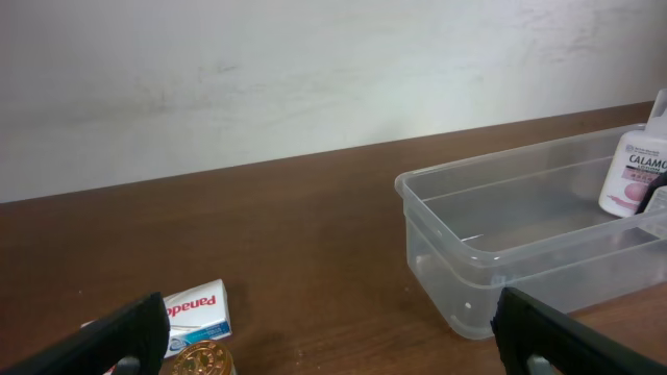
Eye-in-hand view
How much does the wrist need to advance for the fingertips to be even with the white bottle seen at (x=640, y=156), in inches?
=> 10.2 inches
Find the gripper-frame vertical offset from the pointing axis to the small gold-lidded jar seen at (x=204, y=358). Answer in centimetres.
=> 12.6 centimetres down
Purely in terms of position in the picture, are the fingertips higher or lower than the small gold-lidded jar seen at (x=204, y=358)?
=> higher
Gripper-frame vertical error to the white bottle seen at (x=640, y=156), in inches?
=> 2.0 inches down
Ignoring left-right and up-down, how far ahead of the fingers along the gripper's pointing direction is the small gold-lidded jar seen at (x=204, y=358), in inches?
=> 3.1 inches
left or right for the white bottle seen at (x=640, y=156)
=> right
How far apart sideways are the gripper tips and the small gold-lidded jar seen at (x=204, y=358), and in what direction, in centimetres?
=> 8.4 centimetres to the left
